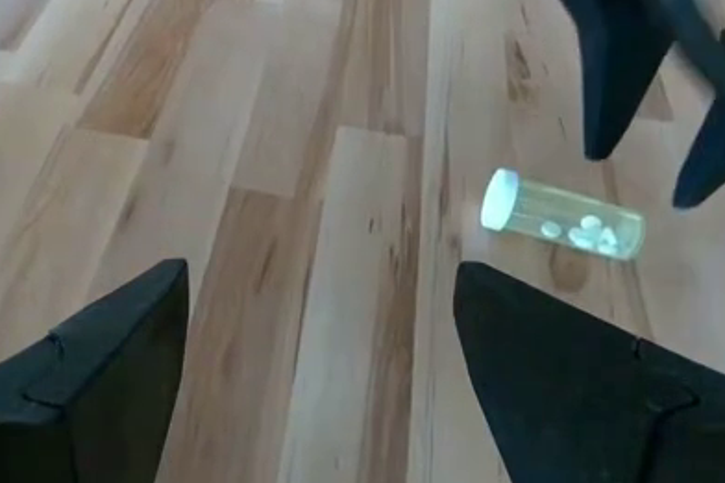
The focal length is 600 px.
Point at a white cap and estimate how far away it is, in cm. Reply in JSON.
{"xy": [500, 200], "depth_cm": 25.8}
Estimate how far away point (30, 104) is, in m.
0.299
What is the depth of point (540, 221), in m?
0.261
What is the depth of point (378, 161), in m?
0.287
